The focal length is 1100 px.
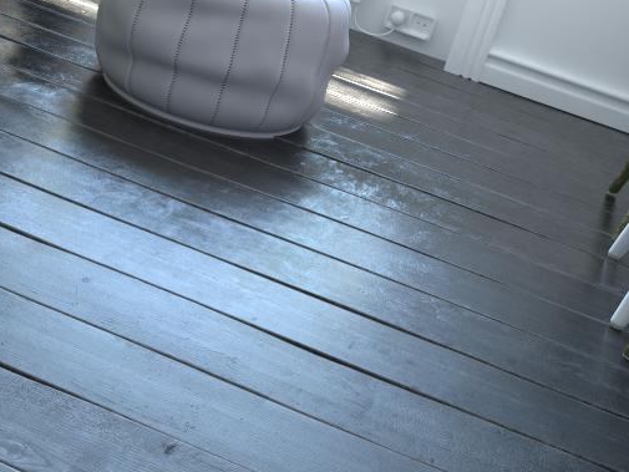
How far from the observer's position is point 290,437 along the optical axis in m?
1.51

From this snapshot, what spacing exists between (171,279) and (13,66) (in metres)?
0.94

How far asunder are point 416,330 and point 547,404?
0.25 m

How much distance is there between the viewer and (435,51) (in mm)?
3784

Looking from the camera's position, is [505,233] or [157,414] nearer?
[157,414]

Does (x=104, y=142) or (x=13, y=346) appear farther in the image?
(x=104, y=142)

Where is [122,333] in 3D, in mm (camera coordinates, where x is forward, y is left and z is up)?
(1624, 281, -141)

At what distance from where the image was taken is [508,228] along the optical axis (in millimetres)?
2476

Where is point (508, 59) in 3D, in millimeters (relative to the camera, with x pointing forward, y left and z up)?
(3596, -642, 584)

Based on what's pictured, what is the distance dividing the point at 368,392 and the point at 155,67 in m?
1.05

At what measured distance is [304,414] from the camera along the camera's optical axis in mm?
1581

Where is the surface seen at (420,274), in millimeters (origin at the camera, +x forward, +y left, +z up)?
(2112, -201, -71)

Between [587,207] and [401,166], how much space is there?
499 mm

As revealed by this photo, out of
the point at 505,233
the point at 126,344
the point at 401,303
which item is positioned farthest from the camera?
the point at 505,233

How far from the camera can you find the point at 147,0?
2.37 meters

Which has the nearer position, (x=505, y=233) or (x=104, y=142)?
(x=104, y=142)

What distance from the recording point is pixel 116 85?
255 centimetres

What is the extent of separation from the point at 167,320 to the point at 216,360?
112 millimetres

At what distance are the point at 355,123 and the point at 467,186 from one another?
37 cm

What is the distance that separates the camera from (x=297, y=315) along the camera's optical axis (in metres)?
1.83

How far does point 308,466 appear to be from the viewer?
1468mm

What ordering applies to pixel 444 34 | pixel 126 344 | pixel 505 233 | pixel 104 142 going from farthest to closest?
pixel 444 34 > pixel 505 233 > pixel 104 142 > pixel 126 344

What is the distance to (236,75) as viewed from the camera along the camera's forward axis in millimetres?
2382
